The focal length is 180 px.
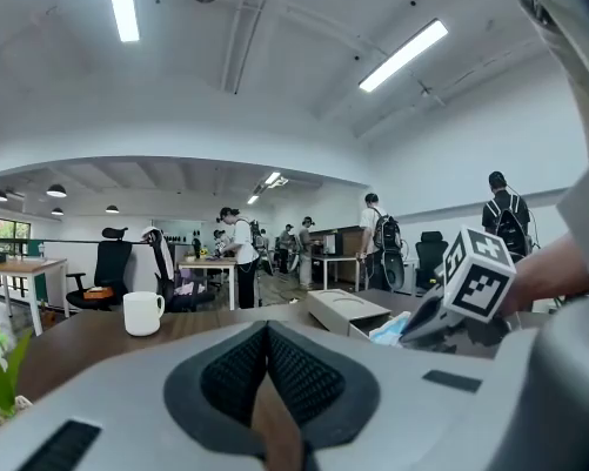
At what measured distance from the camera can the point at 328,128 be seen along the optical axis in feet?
9.962

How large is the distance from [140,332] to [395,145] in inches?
158.31

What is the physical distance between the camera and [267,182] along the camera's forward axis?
4.772 meters

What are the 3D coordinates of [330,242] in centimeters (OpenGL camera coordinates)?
(77.3, -14.9, -376.3)

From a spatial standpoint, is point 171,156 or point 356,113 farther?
point 356,113

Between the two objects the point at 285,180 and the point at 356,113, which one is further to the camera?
the point at 285,180

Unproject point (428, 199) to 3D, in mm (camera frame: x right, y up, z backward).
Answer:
(2198, 580, -2589)

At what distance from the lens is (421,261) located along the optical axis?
249.1 cm

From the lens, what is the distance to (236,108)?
7.424 feet

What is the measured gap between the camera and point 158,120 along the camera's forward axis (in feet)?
5.719

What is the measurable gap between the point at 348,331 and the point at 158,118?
3039 millimetres

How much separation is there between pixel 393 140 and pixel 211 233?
5.153m

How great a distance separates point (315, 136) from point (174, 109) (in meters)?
2.299

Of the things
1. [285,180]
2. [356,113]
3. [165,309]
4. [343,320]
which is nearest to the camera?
[343,320]

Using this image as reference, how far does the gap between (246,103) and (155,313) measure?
3054mm

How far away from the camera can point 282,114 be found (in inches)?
102.95

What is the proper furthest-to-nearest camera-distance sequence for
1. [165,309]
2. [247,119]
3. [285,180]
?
[285,180]
[247,119]
[165,309]

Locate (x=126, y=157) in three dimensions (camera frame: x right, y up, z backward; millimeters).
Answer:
(-2186, 1060, -1604)

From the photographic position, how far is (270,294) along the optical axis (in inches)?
138.31

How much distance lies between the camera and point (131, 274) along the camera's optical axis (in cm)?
150.9

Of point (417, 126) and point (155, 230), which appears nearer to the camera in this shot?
point (155, 230)

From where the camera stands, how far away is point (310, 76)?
215.8 centimetres

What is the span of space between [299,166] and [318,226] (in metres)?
2.785
